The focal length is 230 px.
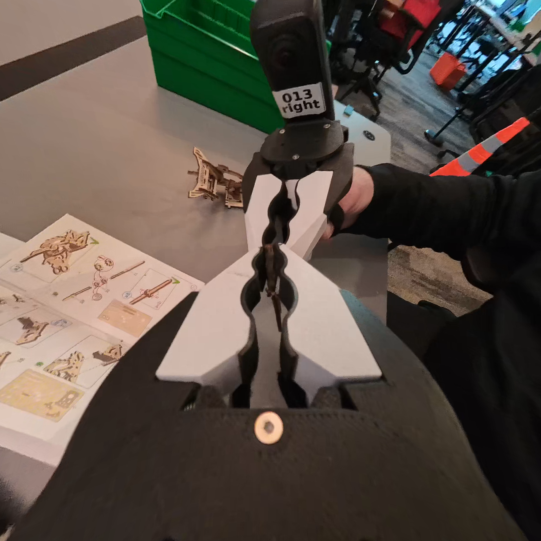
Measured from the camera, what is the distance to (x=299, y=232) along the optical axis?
0.514 ft

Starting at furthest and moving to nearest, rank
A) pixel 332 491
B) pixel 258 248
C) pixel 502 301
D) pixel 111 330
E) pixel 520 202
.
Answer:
pixel 520 202, pixel 502 301, pixel 111 330, pixel 258 248, pixel 332 491

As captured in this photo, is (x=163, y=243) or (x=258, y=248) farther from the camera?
(x=163, y=243)

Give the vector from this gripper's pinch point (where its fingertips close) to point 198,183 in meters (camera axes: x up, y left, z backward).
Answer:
(0.085, 0.082, -0.108)

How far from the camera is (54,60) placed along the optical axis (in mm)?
335

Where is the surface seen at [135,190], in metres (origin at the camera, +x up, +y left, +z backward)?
(0.102, 0.171, -0.286)

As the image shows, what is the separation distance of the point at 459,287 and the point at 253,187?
6.120 ft

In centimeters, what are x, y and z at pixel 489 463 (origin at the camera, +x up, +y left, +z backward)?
(-16.8, -19.0, -19.7)

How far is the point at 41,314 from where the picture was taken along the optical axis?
193 millimetres

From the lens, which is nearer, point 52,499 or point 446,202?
point 52,499

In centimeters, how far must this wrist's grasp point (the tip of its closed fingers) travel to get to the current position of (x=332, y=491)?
12.4

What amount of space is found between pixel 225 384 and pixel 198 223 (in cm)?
26.0

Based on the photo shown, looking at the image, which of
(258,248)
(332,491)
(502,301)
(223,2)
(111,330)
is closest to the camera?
(332,491)

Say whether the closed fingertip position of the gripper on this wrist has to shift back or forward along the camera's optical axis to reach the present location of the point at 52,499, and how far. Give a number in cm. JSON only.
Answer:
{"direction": "back", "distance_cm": 10.9}

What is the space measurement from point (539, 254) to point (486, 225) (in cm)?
8.1

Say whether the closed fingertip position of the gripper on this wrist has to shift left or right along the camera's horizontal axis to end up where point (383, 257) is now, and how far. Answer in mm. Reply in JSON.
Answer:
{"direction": "right", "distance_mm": 190}

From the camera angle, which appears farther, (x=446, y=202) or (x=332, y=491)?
(x=446, y=202)

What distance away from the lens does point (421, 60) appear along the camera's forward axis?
148.51 inches

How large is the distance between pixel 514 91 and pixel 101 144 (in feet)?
9.34

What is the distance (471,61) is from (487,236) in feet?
19.12

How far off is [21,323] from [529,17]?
5732 mm

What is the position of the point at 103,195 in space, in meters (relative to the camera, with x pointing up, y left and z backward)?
(0.089, 0.198, -0.270)

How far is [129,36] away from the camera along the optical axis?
41.7cm

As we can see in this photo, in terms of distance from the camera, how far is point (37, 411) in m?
0.14

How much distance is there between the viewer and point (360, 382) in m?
0.06

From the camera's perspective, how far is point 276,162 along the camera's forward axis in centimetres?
19.4

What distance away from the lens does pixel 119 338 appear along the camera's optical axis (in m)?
0.21
